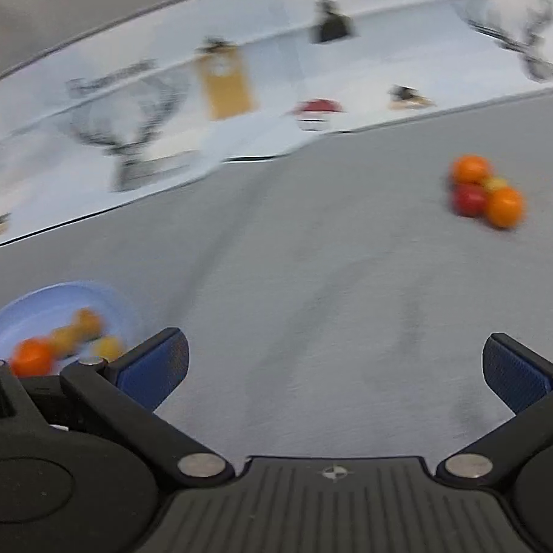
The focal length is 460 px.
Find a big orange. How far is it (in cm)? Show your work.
Position in the image: (504, 209)
Edges: (504, 187), (504, 228)
Size in pixels = 228 − 187 = 41 px
Physical size ≈ 3.6 cm
Depth = focal length × physical size ÷ size in pixels = 460 × 3.6 ÷ 41 = 40.4 cm
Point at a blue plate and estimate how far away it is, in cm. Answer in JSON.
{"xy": [50, 308], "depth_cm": 36.4}
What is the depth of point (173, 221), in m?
0.458
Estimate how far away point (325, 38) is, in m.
0.611
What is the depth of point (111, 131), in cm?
59.5
